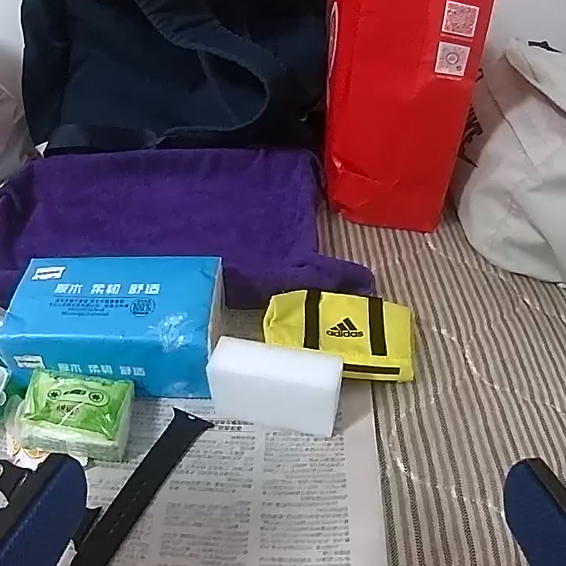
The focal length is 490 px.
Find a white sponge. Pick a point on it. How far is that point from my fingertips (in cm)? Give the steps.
Where the fingertips would meet: at (298, 455), depth ≈ 12.9 cm
White sponge: at (279, 383), depth ≈ 29.6 cm
Ahead = object depth - fingertip depth = 29.6 - 12.9 = 16.7 cm
Right of the fingertips ≈ -1.1 cm
Down from the fingertips ≈ 0.2 cm
Straight-line distance = √(ahead² + right² + down²) = √(16.7² + (-1.1)² + 0.2²) = 16.7 cm
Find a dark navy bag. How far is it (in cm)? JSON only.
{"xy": [175, 24], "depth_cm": 43.3}
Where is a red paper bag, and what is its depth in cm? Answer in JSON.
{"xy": [406, 80], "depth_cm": 37.2}
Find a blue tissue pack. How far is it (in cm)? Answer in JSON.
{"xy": [119, 327], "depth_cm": 30.4}
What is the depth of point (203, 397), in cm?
34.1
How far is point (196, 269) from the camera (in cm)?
34.5
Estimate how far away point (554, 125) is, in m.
0.363
